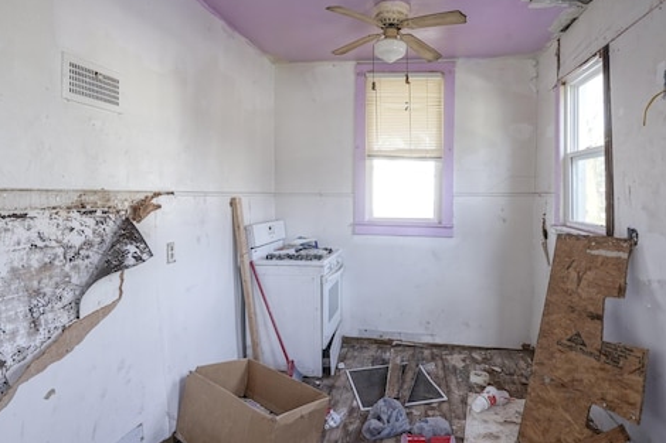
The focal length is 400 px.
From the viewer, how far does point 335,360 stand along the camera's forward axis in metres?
3.30

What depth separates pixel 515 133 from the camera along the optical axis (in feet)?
11.3

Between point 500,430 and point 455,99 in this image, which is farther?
point 455,99

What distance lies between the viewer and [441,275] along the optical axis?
363cm

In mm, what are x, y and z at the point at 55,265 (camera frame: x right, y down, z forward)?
(-1077, 170, 1623)

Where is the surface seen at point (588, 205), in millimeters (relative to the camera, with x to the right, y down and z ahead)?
(1821, -111, 2703)

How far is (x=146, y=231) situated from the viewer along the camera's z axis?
2.14m

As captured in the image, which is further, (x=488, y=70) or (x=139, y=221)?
(x=488, y=70)

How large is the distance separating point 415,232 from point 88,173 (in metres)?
2.64

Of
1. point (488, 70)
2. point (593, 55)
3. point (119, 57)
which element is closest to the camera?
point (119, 57)

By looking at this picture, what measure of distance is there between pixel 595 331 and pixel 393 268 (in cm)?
190

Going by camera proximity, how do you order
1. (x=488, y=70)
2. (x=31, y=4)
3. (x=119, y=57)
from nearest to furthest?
(x=31, y=4) → (x=119, y=57) → (x=488, y=70)

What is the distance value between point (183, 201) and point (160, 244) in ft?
1.05

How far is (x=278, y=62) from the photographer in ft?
12.4

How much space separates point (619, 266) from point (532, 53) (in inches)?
86.9

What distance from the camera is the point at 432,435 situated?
2.31 metres

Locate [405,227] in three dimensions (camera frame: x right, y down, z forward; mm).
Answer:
(688, 51, 3659)

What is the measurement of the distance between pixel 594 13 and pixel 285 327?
9.88ft

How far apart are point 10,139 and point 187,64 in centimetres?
121

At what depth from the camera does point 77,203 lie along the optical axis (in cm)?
172

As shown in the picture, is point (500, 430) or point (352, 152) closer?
point (500, 430)

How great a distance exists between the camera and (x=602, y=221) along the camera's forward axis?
2.45 m

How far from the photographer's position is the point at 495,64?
3439mm
